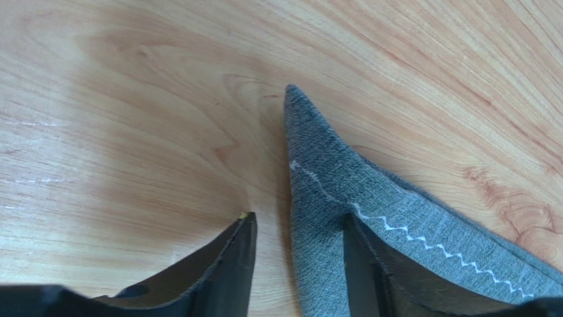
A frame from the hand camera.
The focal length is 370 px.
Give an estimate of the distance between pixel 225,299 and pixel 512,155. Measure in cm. 20.5 cm.
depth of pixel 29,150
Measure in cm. 11.8 cm.
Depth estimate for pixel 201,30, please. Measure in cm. 12.8 cm.
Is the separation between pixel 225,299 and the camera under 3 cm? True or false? False.
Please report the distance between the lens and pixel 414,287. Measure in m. 0.074 m.
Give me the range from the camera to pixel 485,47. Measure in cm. 18.2 cm.
